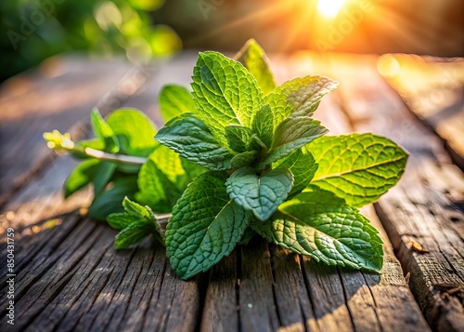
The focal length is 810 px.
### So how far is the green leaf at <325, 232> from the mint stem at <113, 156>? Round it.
0.12 metres

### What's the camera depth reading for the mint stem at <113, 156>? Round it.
0.39 metres

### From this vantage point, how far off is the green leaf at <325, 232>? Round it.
0.32 metres

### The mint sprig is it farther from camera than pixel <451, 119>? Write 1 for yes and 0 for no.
0

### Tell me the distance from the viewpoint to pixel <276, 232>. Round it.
0.32 metres

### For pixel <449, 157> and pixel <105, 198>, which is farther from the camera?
Pixel <449, 157>

